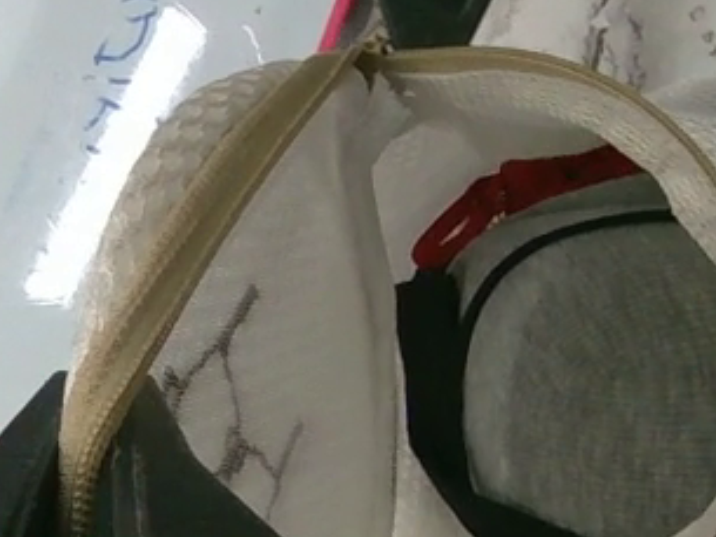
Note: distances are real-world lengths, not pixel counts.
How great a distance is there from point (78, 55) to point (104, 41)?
15mm

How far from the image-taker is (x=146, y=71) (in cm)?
47.7

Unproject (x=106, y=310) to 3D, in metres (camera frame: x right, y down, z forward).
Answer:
(-0.030, 0.005, 0.118)

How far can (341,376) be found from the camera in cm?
18.0

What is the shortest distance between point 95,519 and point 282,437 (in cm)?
7.8

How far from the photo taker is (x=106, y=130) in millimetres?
470

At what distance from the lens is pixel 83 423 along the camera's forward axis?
110mm

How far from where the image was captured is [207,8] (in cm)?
48.5

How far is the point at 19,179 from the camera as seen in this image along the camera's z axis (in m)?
0.47

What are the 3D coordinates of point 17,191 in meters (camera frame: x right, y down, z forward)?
(-0.162, -0.037, 0.467)

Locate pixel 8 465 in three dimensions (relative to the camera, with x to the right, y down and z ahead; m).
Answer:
(-0.035, 0.020, 0.099)

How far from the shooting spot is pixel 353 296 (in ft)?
0.59

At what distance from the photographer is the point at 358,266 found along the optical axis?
180mm

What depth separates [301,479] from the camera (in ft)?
0.57
